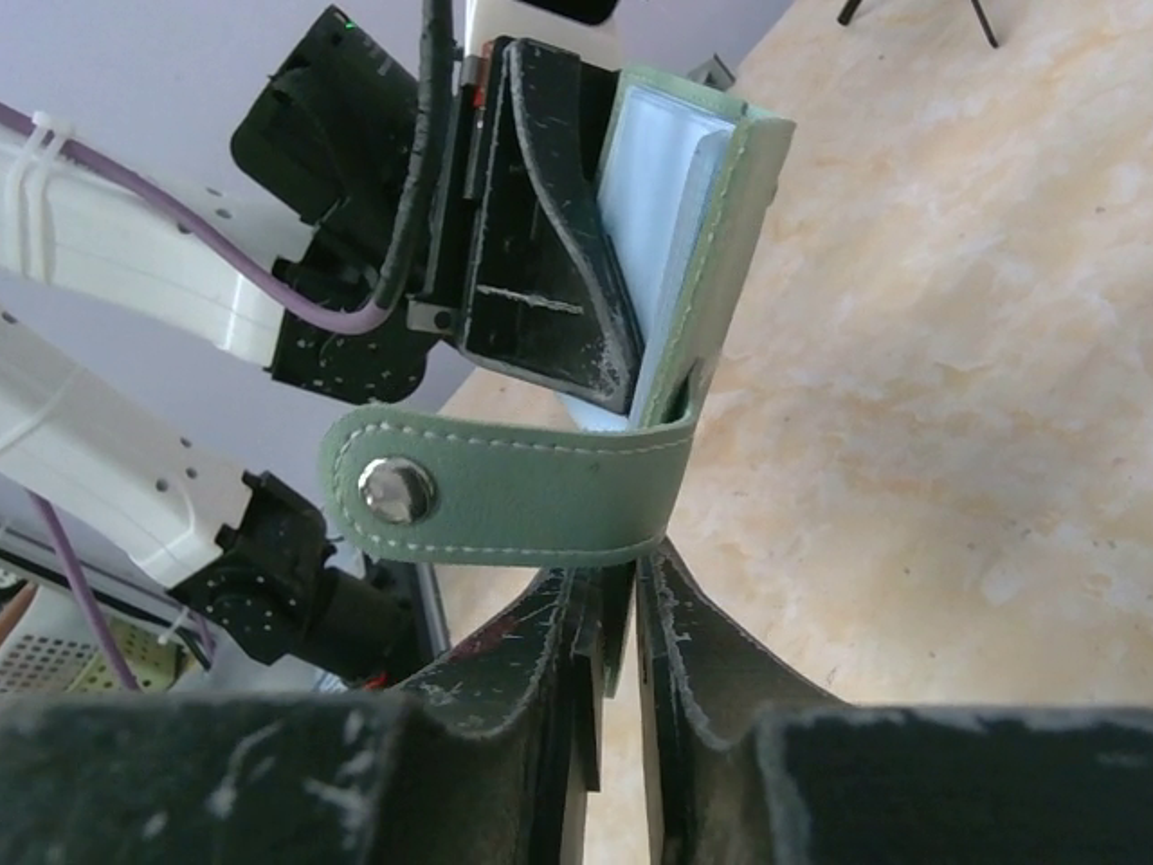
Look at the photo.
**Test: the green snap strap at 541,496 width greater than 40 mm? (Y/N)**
N.

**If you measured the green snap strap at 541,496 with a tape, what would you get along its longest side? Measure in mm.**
47 mm.

